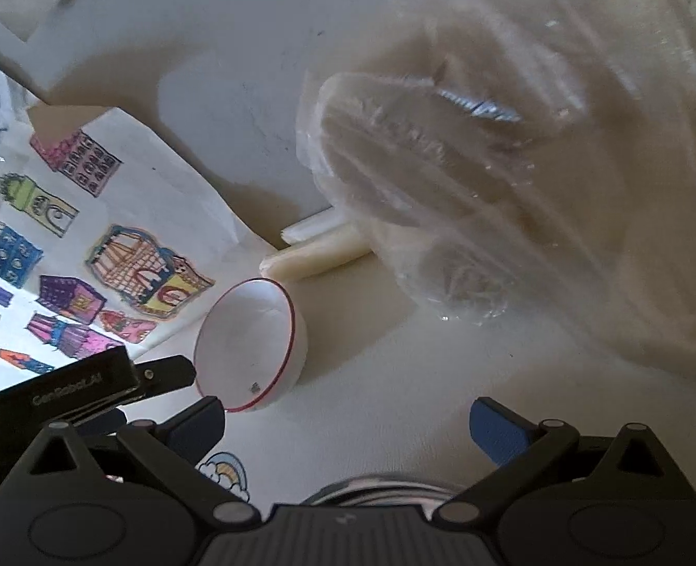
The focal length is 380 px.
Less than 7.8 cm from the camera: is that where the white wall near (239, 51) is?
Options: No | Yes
No
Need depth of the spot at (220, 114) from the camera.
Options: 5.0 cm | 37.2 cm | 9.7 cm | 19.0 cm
19.0 cm
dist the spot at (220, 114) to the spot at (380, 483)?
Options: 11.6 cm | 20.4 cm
20.4 cm
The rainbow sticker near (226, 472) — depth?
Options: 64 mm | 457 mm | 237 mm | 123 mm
237 mm
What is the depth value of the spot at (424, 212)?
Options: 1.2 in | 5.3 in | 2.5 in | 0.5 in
5.3 in
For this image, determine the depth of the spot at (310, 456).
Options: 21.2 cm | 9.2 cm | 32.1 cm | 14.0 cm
21.2 cm
